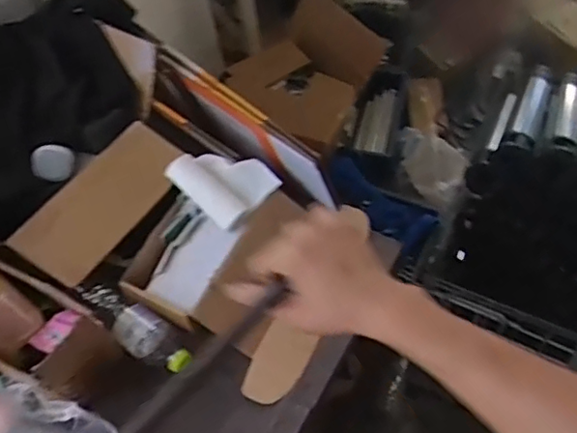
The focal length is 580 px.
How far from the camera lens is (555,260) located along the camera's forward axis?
3.700ft

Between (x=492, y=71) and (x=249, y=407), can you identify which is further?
(x=492, y=71)

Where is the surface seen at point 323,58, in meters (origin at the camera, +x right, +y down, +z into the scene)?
(0.121, -0.547, 1.998)

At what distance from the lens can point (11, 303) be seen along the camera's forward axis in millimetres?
843

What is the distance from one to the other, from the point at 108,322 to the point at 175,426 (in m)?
0.178

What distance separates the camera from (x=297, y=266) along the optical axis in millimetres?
459

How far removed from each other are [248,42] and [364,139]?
560 millimetres

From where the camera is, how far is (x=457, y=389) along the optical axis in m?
0.431

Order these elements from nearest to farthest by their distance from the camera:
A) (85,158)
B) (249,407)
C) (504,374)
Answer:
1. (504,374)
2. (249,407)
3. (85,158)

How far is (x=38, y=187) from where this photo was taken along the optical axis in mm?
928

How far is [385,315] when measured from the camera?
0.437m

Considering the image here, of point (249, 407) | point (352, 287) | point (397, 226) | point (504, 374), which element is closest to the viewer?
point (504, 374)

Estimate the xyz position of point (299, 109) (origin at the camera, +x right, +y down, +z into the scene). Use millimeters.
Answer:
(34, -331, 1790)

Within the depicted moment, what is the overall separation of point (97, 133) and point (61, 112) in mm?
62

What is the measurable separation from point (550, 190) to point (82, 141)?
81.4cm

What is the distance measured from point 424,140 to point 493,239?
71.7 cm

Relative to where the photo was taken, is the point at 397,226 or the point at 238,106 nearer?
the point at 238,106

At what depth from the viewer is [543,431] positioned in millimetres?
398

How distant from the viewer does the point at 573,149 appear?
100.1cm

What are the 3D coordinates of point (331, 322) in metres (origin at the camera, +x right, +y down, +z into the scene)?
(0.033, 0.083, 0.450)

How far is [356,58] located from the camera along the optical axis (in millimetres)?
1880

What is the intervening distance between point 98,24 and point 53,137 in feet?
0.770

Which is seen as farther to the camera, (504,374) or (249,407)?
(249,407)
